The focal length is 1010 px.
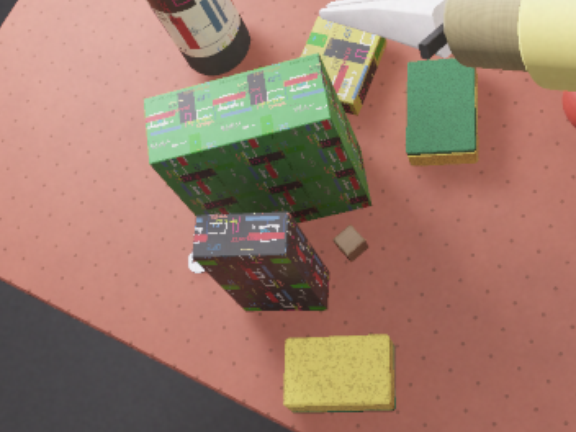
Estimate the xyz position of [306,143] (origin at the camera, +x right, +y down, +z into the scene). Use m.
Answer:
(0.016, -0.062, 0.852)

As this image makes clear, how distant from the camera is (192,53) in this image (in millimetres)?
1053

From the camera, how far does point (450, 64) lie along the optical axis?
3.242ft

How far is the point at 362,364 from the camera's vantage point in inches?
35.33

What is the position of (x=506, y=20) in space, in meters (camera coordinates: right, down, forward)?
(0.115, -0.103, 0.529)

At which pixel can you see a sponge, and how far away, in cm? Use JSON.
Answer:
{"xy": [441, 113], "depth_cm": 97.1}

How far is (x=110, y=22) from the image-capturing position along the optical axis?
3.798ft

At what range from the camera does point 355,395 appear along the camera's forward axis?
888 millimetres

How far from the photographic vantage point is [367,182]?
997 mm

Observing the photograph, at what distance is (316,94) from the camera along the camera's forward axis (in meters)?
0.831

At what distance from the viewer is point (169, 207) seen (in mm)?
1046

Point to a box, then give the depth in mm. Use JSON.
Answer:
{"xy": [262, 261], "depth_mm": 837}
